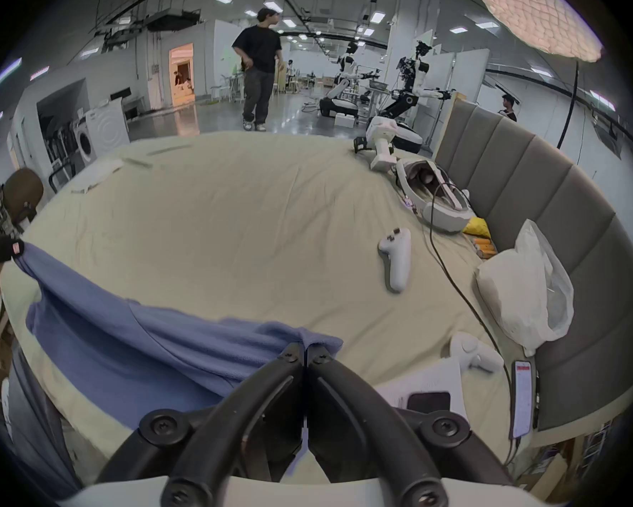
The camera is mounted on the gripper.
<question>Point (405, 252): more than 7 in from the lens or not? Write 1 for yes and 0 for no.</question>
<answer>1</answer>
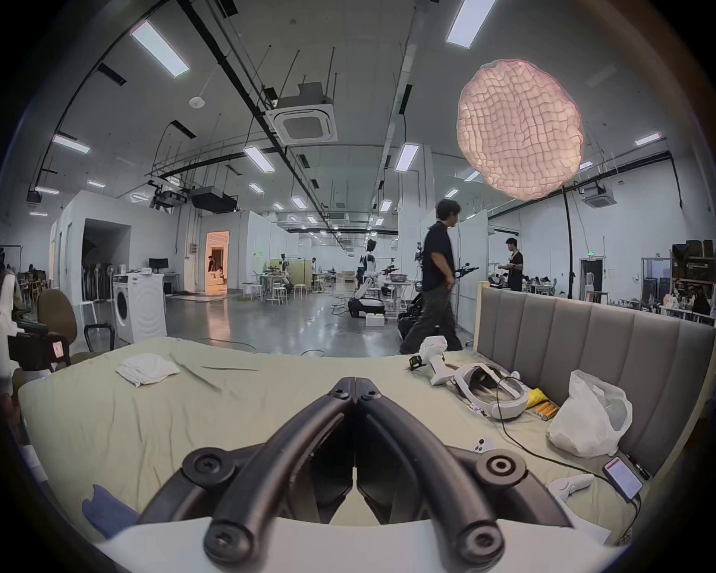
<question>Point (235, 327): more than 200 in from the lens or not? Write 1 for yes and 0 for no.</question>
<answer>0</answer>
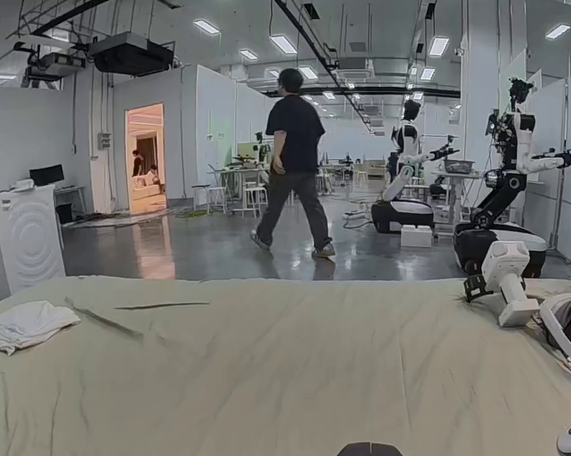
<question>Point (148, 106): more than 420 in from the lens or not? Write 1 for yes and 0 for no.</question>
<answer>0</answer>
